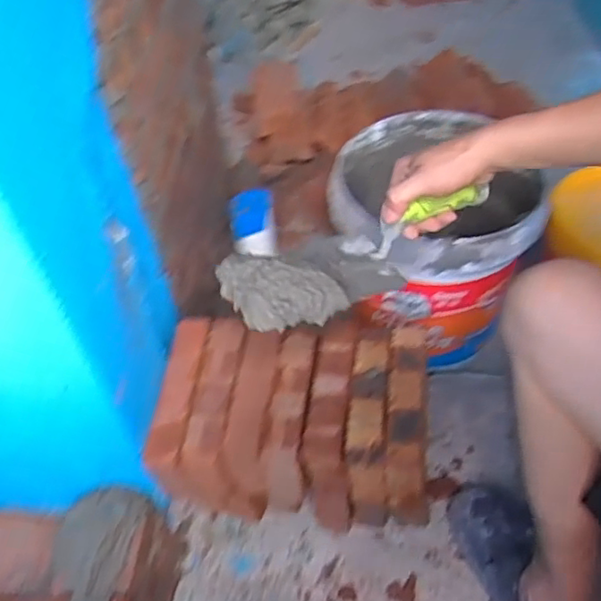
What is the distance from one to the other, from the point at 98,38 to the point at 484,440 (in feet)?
2.521

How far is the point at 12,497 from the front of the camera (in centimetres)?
86.2

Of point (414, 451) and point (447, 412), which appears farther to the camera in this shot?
point (447, 412)

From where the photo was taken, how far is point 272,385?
834 millimetres

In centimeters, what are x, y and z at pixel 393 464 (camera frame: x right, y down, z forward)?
(11.0, 19.4, 73.3)

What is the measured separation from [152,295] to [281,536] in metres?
0.413

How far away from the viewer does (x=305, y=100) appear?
5.291 ft

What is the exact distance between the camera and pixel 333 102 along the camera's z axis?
1.617 m

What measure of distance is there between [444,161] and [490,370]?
0.566 meters

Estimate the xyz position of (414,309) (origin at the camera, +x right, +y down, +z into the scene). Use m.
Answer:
(0.175, 0.014, 0.952)

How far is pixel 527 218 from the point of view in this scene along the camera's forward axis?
840 mm

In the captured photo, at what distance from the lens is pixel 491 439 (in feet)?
3.166

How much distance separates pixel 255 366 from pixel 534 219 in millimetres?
432

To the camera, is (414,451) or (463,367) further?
(463,367)

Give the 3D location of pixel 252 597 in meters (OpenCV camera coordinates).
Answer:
(-0.066, 0.409, 0.851)

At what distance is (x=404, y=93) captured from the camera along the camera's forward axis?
1637 millimetres

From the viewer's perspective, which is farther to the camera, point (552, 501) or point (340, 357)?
point (340, 357)

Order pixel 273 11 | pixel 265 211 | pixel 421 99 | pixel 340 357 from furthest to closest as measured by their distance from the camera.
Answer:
pixel 273 11 > pixel 421 99 > pixel 265 211 > pixel 340 357

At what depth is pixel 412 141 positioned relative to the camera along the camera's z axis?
1.060m

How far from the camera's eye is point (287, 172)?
4.780ft

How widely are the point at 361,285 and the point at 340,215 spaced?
0.278m

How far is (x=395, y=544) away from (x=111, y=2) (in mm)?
772

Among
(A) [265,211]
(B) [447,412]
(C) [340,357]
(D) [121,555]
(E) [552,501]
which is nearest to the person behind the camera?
(E) [552,501]
